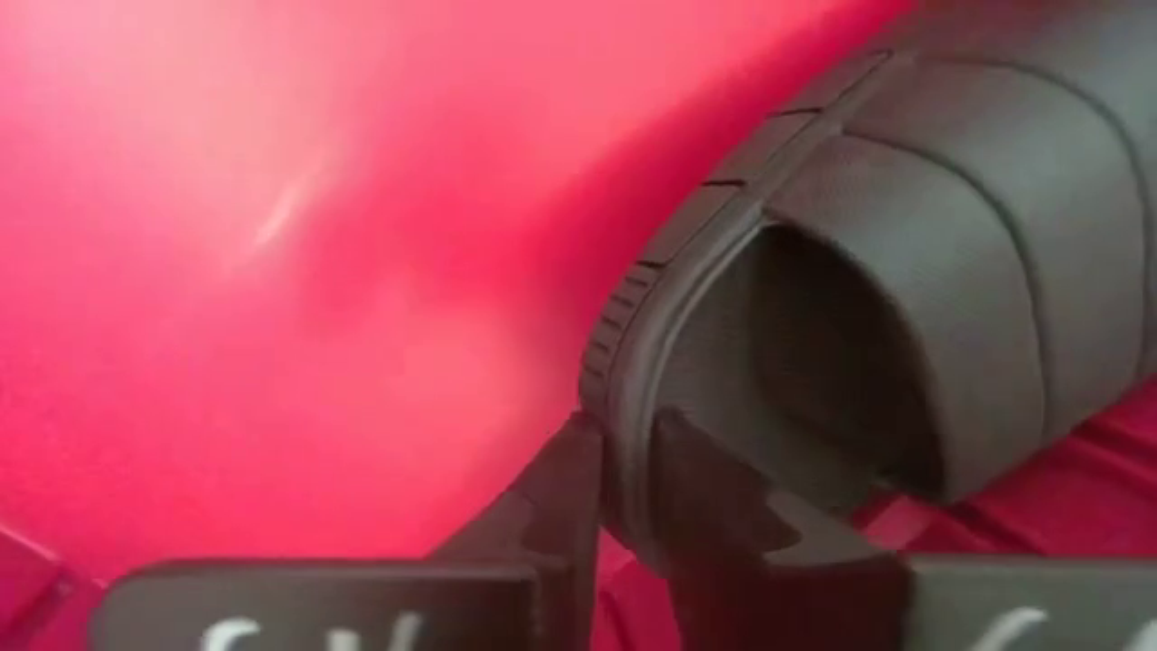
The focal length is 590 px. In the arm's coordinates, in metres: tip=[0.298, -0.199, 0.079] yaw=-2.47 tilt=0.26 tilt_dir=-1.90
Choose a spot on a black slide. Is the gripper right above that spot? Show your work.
Black slide: pixel (977, 255)
Going straight down, the gripper lands at: (551, 330)
Offset right in the image ≈ 0.055 m
Offset up in the image ≈ 0.033 m
Image right, in the arm's axes = (cos(yaw), sin(yaw)) = (cos(-2.47), sin(-2.47)) = (-0.783, -0.622)
Image up, in the arm's axes = (-sin(yaw), cos(yaw)) = (0.622, -0.783)
Move = offset right · image right + offset up · image up = 0.055 · (-0.783, -0.622) + 0.033 · (0.622, -0.783) = (-0.023, -0.060) m
Target = tip + move = (0.298, -0.199) + (-0.023, -0.060) = (0.275, -0.259) m
Length of the move = √((-0.023)² + (-0.060)²) = 0.064 m
Lined up (within 0.02 m)? 0.064 ≥ 0.02, so no
